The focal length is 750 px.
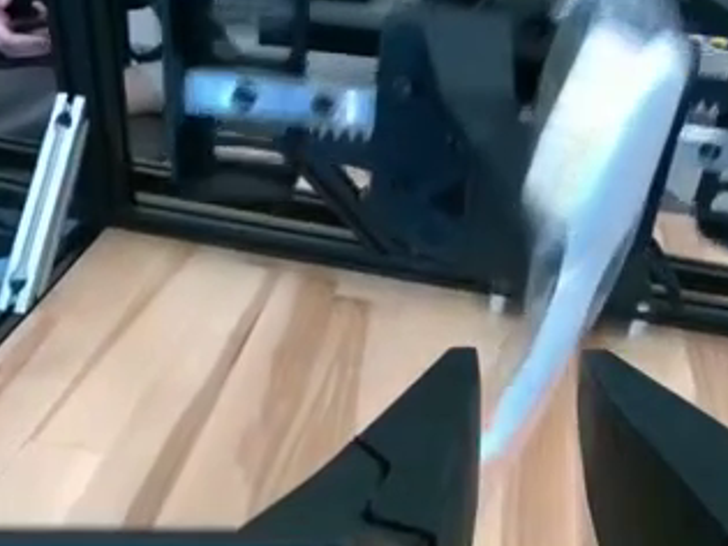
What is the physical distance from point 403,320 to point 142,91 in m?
0.25

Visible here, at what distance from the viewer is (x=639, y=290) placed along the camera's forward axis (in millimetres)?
542

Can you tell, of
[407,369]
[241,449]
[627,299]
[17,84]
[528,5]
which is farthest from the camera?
[17,84]

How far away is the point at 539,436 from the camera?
0.46 m

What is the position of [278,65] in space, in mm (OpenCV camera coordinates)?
(-21, -52, 193)

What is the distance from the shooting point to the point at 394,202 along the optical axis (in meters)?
0.18

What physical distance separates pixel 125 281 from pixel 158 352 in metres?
0.08

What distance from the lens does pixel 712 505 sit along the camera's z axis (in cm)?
6.0

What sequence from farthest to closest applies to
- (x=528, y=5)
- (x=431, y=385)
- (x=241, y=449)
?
(x=241, y=449)
(x=528, y=5)
(x=431, y=385)

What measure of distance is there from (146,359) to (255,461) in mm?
107

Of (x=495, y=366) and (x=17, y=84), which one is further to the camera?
(x=17, y=84)

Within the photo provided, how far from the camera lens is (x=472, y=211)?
155 mm

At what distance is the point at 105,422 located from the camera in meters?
0.45

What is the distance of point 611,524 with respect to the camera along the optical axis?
8.6 centimetres

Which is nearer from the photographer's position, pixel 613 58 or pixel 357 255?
pixel 613 58

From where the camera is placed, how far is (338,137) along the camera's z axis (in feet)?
0.65

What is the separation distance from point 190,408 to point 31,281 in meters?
0.15

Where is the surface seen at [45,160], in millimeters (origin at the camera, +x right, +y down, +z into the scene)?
(-212, -76, 532)

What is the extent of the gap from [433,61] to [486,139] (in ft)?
0.09

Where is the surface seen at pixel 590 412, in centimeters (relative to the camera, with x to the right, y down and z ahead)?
(2.9, 1.8, 9.2)

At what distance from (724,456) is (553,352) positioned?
0.160 ft

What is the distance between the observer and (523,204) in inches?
4.55

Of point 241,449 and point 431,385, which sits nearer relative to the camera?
point 431,385
